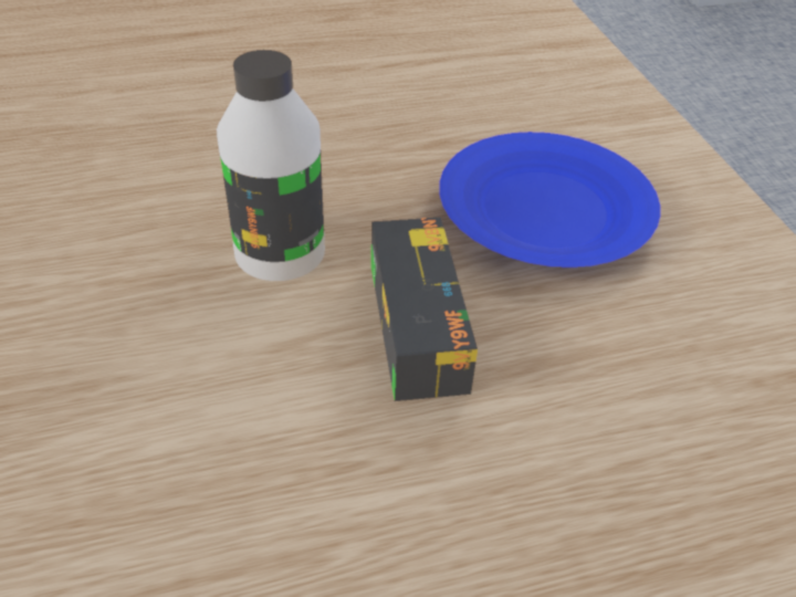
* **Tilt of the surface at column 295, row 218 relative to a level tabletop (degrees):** 90
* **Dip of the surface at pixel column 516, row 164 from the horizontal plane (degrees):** 29
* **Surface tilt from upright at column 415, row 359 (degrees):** 2
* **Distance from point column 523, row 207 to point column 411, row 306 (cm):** 15.3
